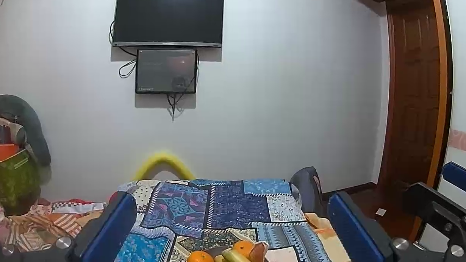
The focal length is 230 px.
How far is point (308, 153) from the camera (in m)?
1.87
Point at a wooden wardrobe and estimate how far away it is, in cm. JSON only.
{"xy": [414, 95], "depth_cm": 165.0}
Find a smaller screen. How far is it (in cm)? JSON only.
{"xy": [166, 71], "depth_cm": 139.5}
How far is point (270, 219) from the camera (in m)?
0.72
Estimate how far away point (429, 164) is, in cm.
148.3
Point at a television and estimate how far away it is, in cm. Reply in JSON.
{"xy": [168, 16], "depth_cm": 134.5}
